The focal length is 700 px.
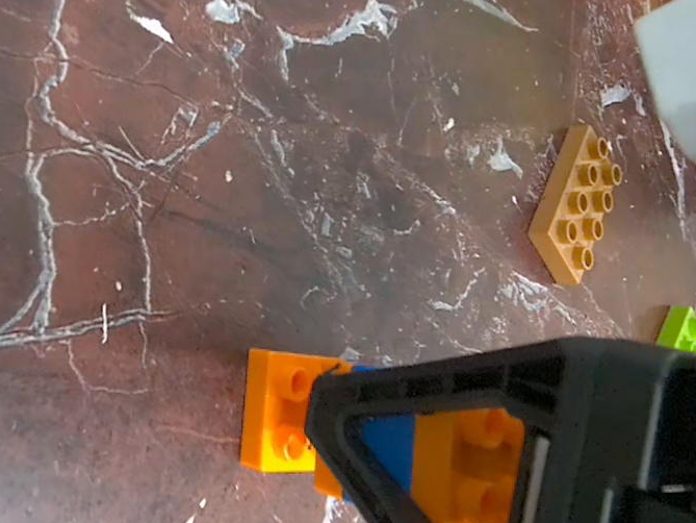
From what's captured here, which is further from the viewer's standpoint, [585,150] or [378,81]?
[585,150]

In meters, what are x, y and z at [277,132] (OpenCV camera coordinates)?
(-0.023, -0.039, 0.225)

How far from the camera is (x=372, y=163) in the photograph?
0.854 ft

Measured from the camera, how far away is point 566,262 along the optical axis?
1.127 feet

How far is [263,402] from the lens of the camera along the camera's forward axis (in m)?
0.210

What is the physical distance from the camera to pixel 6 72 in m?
0.154

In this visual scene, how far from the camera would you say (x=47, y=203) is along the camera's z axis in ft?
0.535

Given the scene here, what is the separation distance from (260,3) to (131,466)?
0.137 metres

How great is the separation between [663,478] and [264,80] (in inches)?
5.65

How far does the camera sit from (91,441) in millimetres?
173

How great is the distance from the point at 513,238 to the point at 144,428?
0.195 metres

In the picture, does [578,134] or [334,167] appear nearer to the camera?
[334,167]

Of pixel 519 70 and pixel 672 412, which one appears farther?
pixel 519 70

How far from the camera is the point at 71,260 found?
168 millimetres

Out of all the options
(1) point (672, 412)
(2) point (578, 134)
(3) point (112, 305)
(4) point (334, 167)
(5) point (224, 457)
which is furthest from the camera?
(2) point (578, 134)

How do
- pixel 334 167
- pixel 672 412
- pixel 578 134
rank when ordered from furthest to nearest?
pixel 578 134 → pixel 334 167 → pixel 672 412

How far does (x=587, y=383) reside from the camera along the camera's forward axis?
0.131 m

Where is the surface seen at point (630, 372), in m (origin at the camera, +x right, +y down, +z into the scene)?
(0.041, 0.015, 0.127)

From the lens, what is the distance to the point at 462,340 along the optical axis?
300mm

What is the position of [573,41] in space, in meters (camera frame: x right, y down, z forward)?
(0.103, -0.102, 0.377)

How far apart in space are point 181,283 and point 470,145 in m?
0.154

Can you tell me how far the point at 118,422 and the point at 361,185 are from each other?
119mm

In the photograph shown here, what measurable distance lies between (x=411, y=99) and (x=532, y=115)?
0.087 metres
